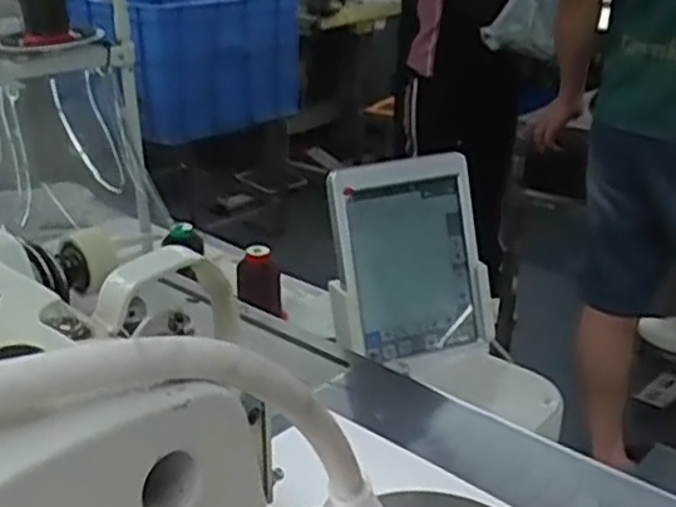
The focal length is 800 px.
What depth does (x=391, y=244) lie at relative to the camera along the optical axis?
75.6 cm

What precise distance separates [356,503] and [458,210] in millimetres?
590

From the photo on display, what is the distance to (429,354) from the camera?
0.788 m

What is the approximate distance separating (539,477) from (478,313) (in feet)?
0.975

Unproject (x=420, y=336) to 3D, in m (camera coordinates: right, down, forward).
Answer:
(0.080, 0.081, 0.783)

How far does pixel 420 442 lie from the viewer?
554mm

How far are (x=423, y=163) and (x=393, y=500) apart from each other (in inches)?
13.82

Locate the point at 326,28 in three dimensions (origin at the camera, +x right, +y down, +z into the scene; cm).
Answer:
(-3.8, -75.6, 268.9)

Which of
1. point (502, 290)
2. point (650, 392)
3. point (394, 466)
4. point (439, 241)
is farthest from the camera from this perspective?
point (502, 290)

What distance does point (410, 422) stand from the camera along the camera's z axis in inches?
22.65

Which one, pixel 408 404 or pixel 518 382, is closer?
pixel 408 404

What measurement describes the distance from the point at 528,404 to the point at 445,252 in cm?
17.5

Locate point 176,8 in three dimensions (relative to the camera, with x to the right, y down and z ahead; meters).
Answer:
(-0.441, -0.668, 2.164)

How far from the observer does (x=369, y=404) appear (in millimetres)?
596

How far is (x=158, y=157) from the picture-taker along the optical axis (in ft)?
8.339

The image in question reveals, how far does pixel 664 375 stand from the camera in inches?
90.12

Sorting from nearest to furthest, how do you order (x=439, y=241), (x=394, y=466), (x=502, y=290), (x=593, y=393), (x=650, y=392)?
1. (x=394, y=466)
2. (x=439, y=241)
3. (x=593, y=393)
4. (x=650, y=392)
5. (x=502, y=290)

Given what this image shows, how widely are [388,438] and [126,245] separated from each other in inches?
24.62

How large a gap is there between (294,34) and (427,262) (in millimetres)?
1707

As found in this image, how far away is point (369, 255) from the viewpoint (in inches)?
29.22

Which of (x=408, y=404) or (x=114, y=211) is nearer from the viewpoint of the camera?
(x=408, y=404)

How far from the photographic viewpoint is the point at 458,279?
80.4cm

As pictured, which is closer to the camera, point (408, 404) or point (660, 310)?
point (408, 404)
